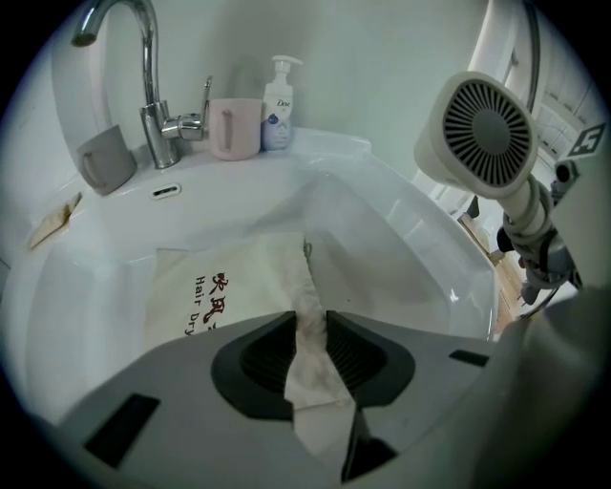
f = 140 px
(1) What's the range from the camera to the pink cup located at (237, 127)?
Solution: 15.8 cm
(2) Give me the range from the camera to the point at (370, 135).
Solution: 47.2 cm
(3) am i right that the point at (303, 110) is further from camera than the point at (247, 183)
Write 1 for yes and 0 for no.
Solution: 1
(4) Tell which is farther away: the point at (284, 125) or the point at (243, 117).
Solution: the point at (284, 125)
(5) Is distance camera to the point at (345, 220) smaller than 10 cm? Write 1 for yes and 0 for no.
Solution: 0
